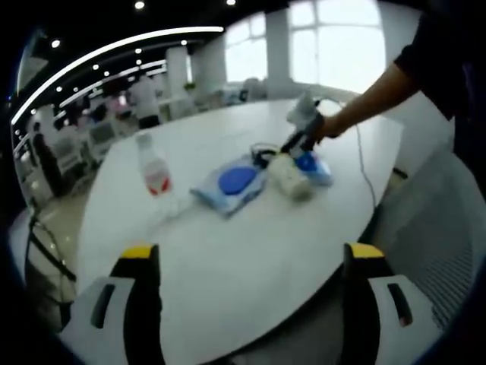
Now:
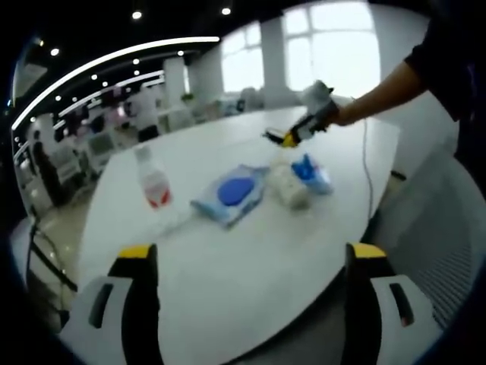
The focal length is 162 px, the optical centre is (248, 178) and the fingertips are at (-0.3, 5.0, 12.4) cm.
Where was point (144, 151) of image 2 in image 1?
[145, 139]
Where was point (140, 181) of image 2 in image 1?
[141, 169]
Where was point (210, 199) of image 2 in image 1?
[211, 188]
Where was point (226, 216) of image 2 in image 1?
[225, 206]
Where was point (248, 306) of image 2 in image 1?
[247, 299]
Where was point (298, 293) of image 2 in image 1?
[297, 286]
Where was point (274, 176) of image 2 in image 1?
[274, 166]
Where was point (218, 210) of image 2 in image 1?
[218, 199]
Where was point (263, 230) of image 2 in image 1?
[264, 220]
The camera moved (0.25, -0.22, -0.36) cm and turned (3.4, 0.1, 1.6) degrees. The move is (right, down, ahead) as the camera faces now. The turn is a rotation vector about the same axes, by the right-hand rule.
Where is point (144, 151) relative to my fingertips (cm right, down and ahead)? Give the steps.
In image 1: (145, 139)
Lens distortion: too large to triangulate
Depth by eye ≈ 22.3 cm
Right of the camera ≈ -17.2 cm
Down from the camera ≈ -4.4 cm
From the fingertips = (right, down, depth) − fingertips = (-17.2, -4.4, 22.3) − (-0.3, 5.0, 12.4) = (-16.9, -9.4, 9.9) cm
Between the fingers? no
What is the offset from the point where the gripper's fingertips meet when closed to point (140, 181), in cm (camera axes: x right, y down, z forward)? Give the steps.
In image 1: (141, 169)
Lens distortion: too large to triangulate
Depth by eye ≈ 23.5 cm
Right of the camera ≈ -18.8 cm
Down from the camera ≈ 0.5 cm
From the fingertips = (right, down, depth) − fingertips = (-18.8, 0.5, 23.5) − (-0.3, 5.0, 12.4) = (-18.5, -4.5, 11.1) cm
Between the fingers? no
